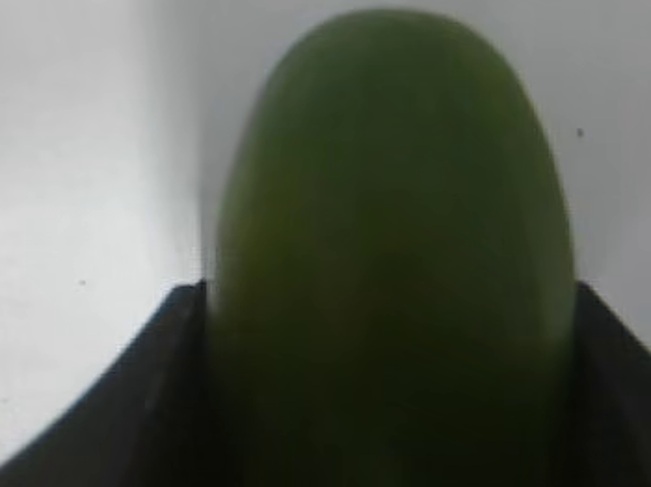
jaw alignment to the cucumber at (x=384, y=298) = right by 0.000 m, up by 0.025 m
